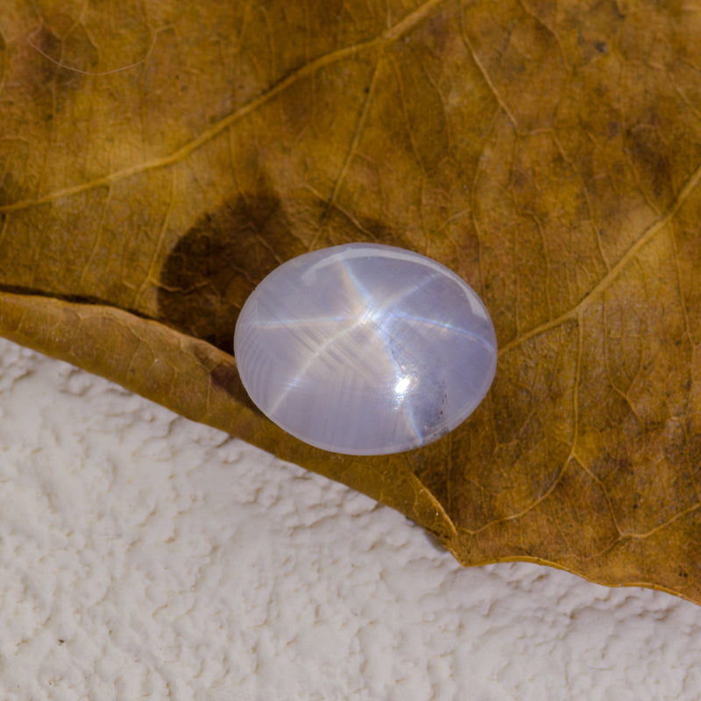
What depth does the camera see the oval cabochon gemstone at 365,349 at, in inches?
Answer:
It's about 1.9 inches away.
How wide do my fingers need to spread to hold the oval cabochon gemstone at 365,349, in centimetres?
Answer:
Around 0.9 centimetres, I'd say.
